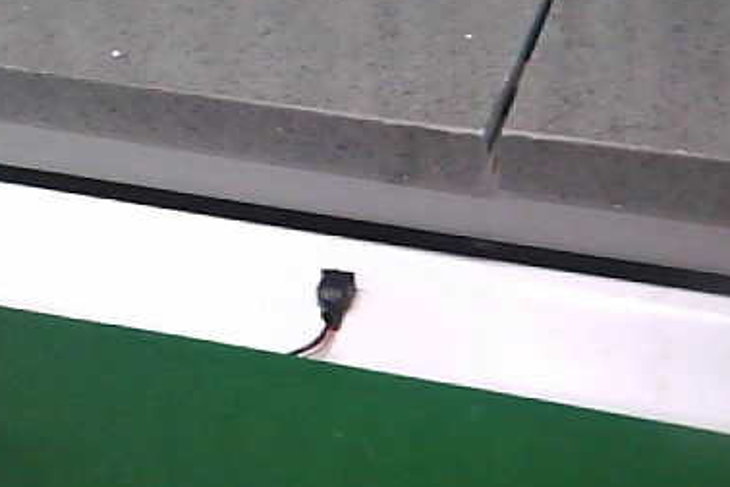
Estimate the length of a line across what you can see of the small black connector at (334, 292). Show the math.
Physical size ≈ 3.5 cm
Endpoints: (325, 324), (342, 270)
Size in pixels = √((342 - 325)² + (324 - 270)²) = 57 px
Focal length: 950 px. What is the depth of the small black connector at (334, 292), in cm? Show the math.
Depth = focal length · physical size / size in pixels = 950 · 3.5 / 57 = 58.3 cm
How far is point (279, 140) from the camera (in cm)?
56.7
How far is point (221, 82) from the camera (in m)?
0.571
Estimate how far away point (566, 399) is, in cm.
50.7
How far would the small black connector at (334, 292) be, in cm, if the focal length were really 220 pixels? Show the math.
Depth = focal length · physical size / size in pixels = 220 · 3.5 / 57 = 13.5 cm
